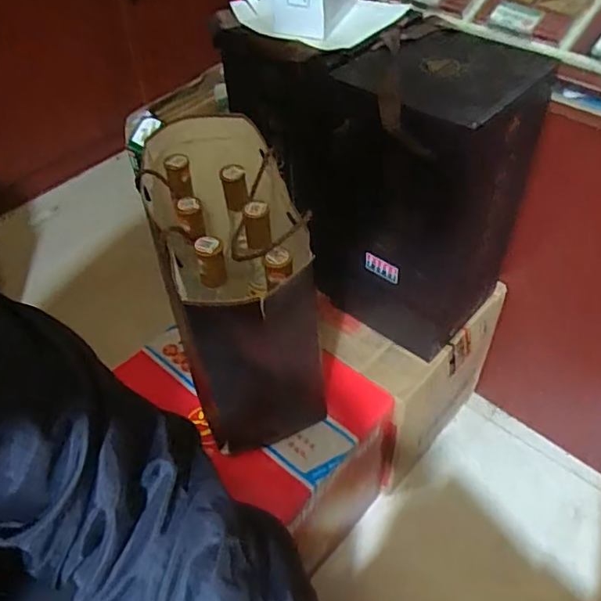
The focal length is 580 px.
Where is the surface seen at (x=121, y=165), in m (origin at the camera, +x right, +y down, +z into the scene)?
(-0.461, -0.348, 1.487)

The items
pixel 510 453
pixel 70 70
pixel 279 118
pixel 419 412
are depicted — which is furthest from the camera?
pixel 70 70

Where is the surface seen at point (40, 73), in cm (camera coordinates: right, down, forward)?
(-62.8, -54.7, 139.3)

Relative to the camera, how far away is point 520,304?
95.8cm

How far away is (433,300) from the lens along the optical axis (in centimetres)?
69.0

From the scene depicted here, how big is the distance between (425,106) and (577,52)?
22.1 cm

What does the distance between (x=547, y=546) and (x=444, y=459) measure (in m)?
0.197

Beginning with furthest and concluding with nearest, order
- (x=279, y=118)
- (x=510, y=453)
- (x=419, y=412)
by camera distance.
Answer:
(x=510, y=453)
(x=419, y=412)
(x=279, y=118)

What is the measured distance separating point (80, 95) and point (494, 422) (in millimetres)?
1196

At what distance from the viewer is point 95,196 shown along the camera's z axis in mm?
1450

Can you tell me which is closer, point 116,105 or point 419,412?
point 419,412

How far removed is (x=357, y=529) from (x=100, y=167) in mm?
1081

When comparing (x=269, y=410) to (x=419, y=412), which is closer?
(x=269, y=410)

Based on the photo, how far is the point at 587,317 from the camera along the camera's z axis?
0.881 m

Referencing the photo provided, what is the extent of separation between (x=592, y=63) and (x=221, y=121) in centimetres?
41.3

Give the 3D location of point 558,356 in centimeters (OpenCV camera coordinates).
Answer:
(42.7, 9.3, 95.5)

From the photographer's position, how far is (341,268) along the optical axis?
793 millimetres

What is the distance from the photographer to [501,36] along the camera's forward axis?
0.668 meters

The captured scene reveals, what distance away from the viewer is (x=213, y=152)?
67.5 centimetres

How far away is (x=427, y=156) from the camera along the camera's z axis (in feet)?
1.926

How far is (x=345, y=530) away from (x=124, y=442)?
2.259 feet

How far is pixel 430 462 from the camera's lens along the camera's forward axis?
983 mm
